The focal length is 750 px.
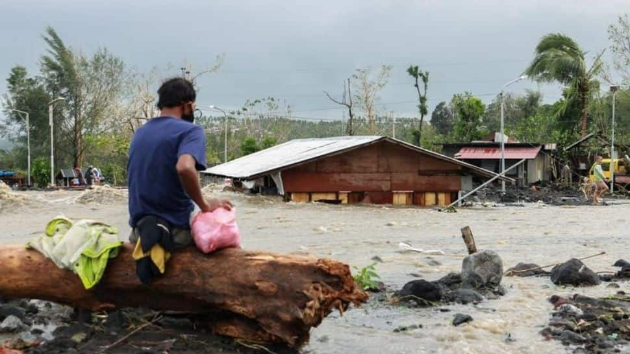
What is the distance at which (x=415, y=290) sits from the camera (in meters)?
7.91

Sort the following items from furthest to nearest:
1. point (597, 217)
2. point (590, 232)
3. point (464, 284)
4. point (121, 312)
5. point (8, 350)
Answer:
point (597, 217) > point (590, 232) > point (464, 284) > point (121, 312) > point (8, 350)

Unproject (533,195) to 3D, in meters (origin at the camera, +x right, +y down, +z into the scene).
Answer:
(10.21, 0.88, 35.09)

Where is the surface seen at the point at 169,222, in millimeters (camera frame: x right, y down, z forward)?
(-1076, 336, 5543)

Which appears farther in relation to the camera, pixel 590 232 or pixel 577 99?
pixel 577 99

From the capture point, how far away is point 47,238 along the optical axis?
6.07 metres

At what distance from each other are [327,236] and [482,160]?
31.0 meters

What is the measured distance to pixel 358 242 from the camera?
1434 cm

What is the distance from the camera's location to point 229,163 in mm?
34812

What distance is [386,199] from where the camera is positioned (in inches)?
964

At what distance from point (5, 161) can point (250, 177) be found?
156 feet

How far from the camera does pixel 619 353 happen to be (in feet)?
19.2

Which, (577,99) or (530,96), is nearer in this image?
(577,99)

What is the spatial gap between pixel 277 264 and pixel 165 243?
84cm

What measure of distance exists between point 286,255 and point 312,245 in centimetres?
846

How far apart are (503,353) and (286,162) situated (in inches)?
714

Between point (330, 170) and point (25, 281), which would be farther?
point (330, 170)

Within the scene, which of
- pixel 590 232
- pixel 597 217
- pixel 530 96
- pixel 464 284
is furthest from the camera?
pixel 530 96

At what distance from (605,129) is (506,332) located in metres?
49.2

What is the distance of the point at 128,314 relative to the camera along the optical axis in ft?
20.7

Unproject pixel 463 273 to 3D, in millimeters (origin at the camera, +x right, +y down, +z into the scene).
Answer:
(1731, 1121, 8758)

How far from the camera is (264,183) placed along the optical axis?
25.7 m

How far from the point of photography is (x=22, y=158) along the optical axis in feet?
195
